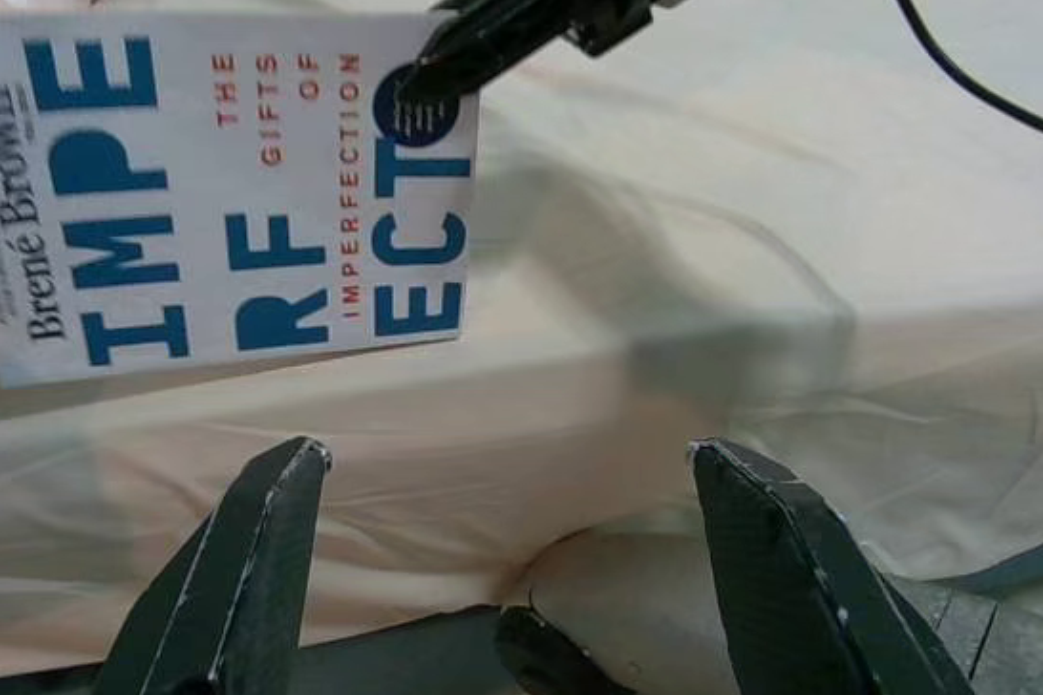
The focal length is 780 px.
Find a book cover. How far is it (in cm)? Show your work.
Location: (212, 193)
Opposite edges: (184, 14), (216, 362)
Size in pixels = sqrt((216 - 184)^2 + (362 - 14)^2) = 349 px
Physical size: about 13.1 cm
Distance = focal length * physical size / size in pixels = 780 * 13.1 / 349 = 29.3 cm
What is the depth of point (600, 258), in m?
0.39
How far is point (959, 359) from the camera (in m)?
0.43
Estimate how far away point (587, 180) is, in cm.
43.3
